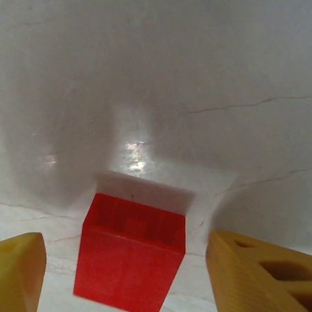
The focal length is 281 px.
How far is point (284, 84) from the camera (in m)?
0.069
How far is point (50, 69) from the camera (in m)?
0.079
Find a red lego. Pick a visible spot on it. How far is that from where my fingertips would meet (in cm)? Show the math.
Where the fingertips would meet: pixel (125, 247), depth ≈ 9.3 cm
Red lego: pixel (131, 251), depth ≈ 8.6 cm
Ahead = object depth - fingertip depth = 8.6 - 9.3 = -0.7 cm
Right of the fingertips ≈ 0.2 cm
Down from the fingertips ≈ -0.1 cm
Total distance = √(ahead² + right² + down²) = √((-0.7)² + 0.2² + (-0.1)²) = 0.7 cm
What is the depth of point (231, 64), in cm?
6.9
